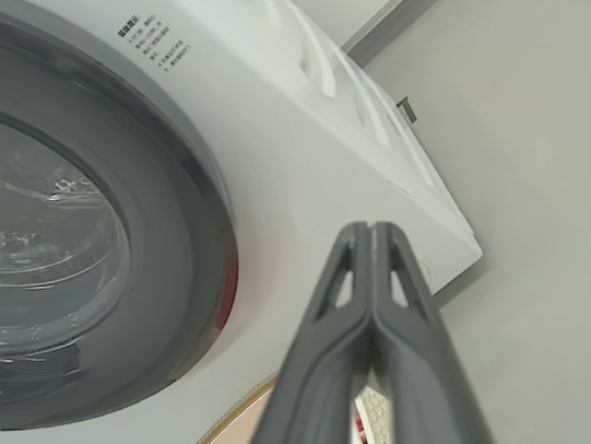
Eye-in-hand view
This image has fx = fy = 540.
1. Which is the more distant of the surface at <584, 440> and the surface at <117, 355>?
the surface at <117, 355>
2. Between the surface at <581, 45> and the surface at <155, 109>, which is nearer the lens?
the surface at <155, 109>
